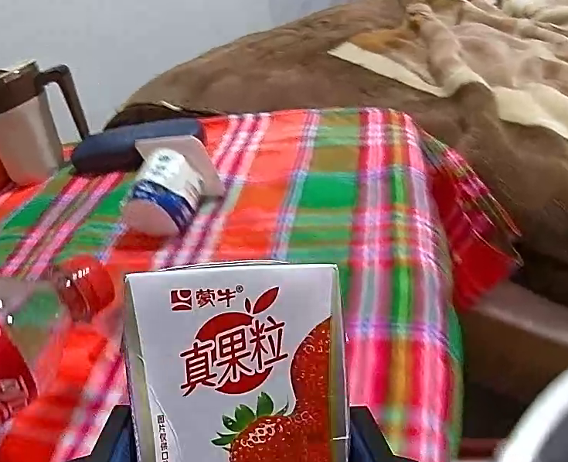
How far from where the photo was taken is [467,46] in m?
0.72

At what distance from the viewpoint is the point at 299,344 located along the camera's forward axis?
0.339ft

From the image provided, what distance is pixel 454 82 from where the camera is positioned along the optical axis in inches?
22.94

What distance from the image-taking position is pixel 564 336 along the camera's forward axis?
0.39 meters

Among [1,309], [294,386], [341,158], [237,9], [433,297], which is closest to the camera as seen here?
[294,386]

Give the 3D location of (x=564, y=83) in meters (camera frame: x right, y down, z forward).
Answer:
(0.440, -0.244, 0.628)

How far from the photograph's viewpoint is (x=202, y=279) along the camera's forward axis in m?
0.10

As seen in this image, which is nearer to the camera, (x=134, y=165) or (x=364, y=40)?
(x=134, y=165)

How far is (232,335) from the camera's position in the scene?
4.03 inches

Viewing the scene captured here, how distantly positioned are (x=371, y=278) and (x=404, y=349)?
2.25 inches

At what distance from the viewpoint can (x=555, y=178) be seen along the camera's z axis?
404 mm

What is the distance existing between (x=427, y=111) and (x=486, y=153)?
11.9 centimetres

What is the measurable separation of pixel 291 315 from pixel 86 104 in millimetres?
1316

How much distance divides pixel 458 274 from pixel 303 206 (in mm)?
176

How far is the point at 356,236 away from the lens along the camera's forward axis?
0.31 metres

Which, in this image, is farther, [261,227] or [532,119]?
[532,119]

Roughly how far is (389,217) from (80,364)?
0.22 meters

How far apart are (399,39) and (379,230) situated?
1.832 feet

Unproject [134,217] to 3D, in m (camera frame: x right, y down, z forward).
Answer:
(-0.110, -0.011, 0.342)

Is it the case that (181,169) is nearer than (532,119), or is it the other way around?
(181,169)

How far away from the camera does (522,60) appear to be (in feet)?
2.24

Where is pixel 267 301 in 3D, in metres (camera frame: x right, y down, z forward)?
(-0.004, 0.016, 0.105)

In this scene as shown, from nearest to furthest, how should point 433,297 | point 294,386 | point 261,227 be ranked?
point 294,386, point 433,297, point 261,227
